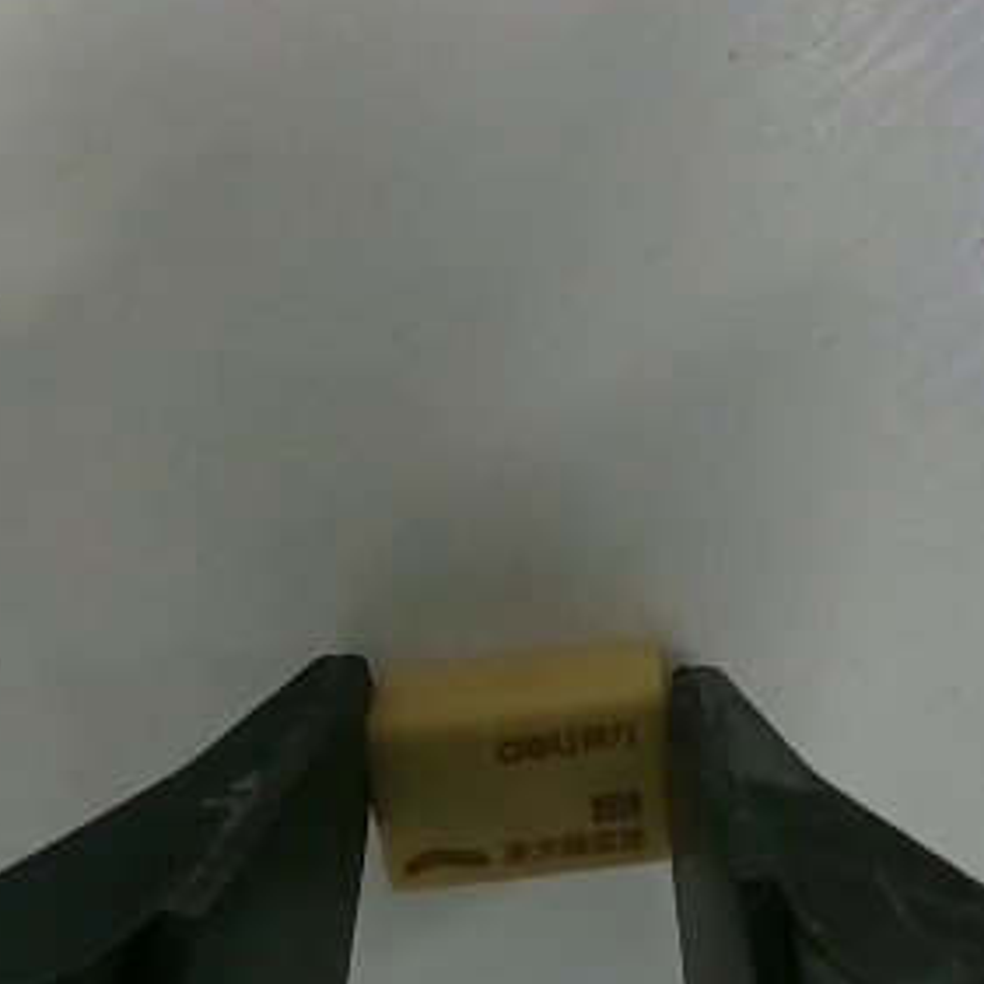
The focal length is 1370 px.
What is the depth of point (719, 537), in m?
0.145
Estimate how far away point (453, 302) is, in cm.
13.3
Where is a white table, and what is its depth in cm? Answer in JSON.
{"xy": [492, 99], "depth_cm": 12.5}
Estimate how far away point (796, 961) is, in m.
0.072
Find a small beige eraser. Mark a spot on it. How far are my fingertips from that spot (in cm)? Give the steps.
Where the fingertips would meet: pixel (516, 686), depth ≈ 14.9 cm
Small beige eraser: pixel (520, 793), depth ≈ 14.3 cm
Forward = object depth - fingertip depth = 14.3 - 14.9 = -0.6 cm
Right of the fingertips ≈ 0.1 cm
Down from the fingertips ≈ 1.0 cm
Total distance = √(forward² + right² + down²) = √((-0.6)² + 0.1² + 1.0²) = 1.2 cm
